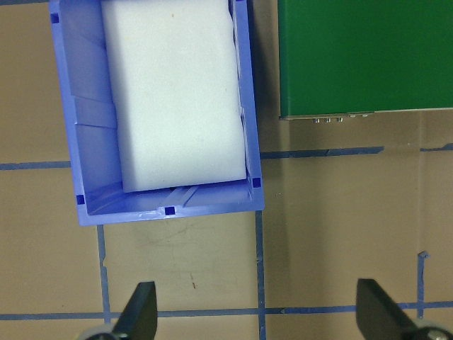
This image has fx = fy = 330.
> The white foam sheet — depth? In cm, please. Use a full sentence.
Relative to the camera, the white foam sheet sits at a depth of 43.7 cm.
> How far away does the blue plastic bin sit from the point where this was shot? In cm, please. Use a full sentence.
The camera is separated from the blue plastic bin by 37.0 cm.
